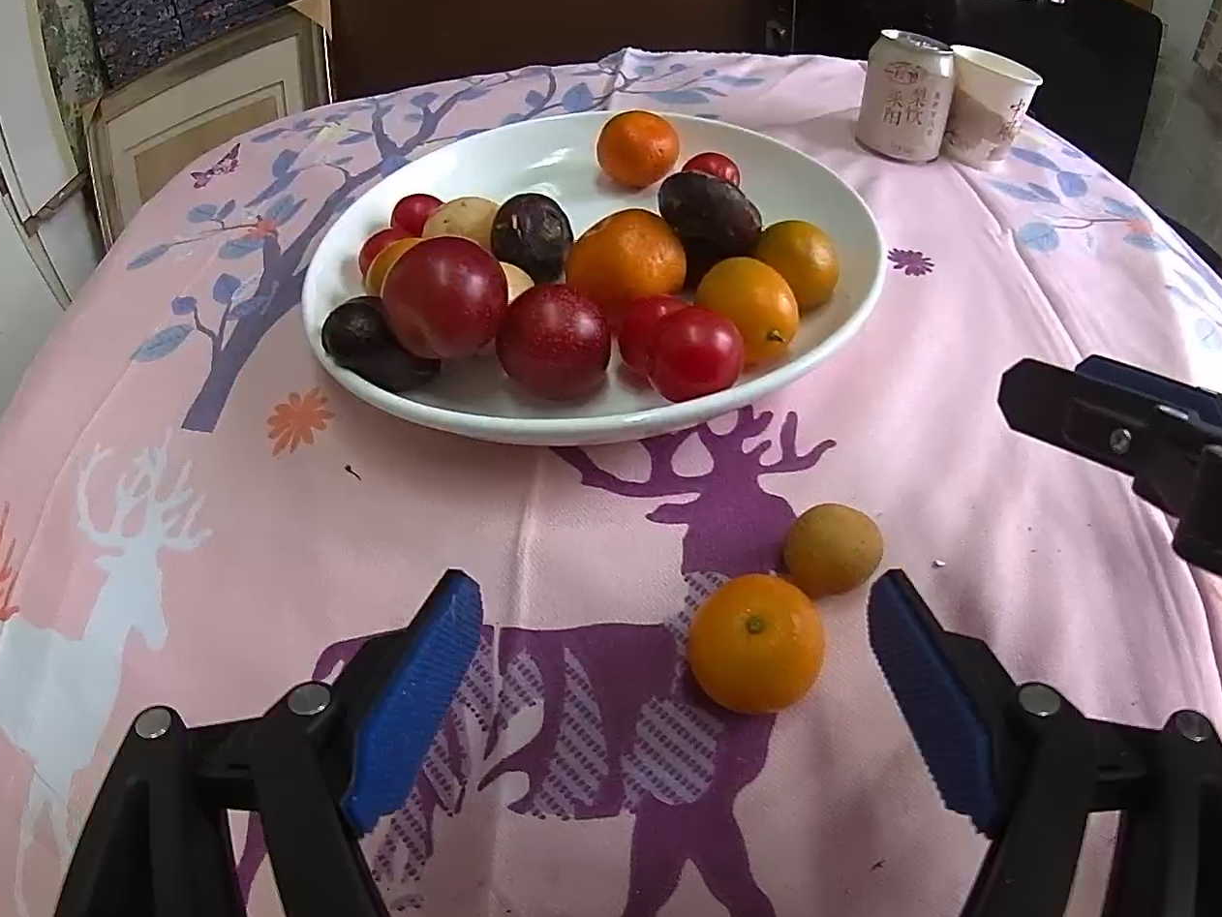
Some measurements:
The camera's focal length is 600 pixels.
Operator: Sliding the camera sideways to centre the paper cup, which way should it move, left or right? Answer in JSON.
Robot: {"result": "right"}
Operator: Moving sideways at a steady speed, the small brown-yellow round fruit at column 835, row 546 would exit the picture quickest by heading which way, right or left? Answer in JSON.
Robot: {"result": "right"}
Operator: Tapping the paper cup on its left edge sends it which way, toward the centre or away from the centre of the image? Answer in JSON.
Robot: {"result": "away from the centre"}
